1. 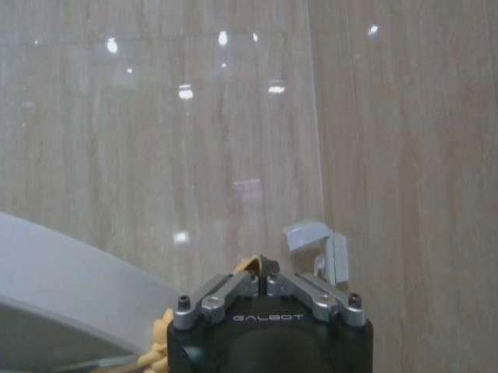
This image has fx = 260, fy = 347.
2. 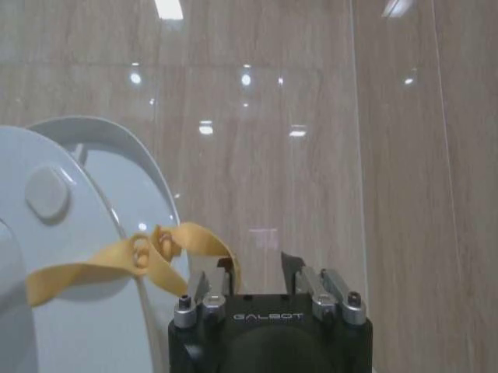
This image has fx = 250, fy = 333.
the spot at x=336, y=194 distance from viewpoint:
52.2 cm
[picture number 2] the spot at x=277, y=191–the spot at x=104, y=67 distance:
46.6 cm
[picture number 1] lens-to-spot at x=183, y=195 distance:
67.9 cm
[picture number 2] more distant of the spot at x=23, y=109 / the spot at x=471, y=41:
the spot at x=23, y=109
